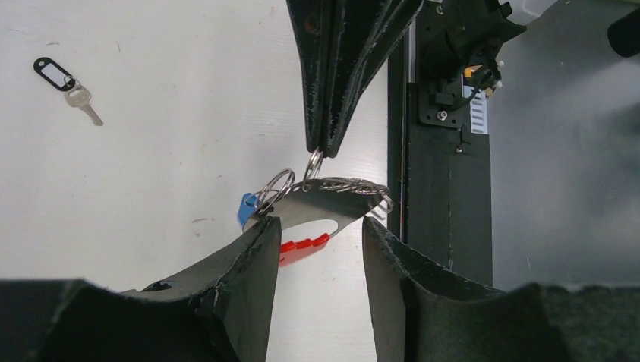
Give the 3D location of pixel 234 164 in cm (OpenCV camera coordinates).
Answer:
(-10.4, -2.0, 40.2)

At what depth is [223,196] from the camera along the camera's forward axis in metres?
0.393

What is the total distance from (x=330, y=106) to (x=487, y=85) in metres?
0.461

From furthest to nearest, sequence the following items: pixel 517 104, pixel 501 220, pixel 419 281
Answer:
pixel 517 104 > pixel 501 220 > pixel 419 281

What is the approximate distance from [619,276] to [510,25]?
432mm

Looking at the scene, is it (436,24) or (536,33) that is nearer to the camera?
(436,24)

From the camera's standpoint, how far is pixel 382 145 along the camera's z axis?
0.444m

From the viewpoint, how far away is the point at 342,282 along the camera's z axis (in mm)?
403

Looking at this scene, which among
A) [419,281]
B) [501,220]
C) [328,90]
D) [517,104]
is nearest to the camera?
[419,281]

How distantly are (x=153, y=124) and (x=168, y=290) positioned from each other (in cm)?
37.5

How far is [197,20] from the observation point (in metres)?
0.422

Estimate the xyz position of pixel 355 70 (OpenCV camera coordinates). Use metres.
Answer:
(0.012, -0.037, 0.109)

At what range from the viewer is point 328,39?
0.344ft

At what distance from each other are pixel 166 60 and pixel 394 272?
1.379ft

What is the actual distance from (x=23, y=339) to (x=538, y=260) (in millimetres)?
565

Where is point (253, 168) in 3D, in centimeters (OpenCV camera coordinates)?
(-8.1, -1.5, 40.5)

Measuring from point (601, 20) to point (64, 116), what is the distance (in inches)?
33.10

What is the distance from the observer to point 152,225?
0.372 m

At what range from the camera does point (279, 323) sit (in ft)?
1.251

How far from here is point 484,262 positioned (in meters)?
0.447

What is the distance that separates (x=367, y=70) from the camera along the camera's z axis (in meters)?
0.126

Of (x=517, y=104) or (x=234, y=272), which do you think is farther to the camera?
(x=517, y=104)
